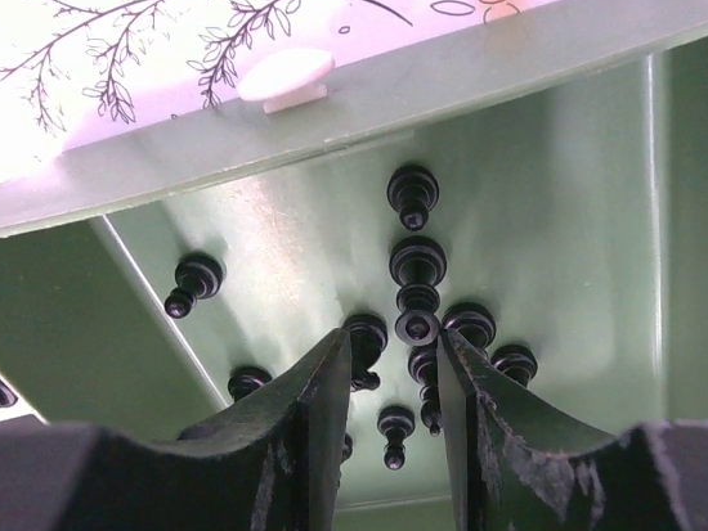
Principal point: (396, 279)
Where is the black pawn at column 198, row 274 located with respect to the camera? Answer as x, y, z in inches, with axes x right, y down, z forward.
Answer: -2.6, -0.1, 6.6
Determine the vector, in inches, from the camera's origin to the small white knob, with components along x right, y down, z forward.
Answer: -0.9, -1.6, 3.9
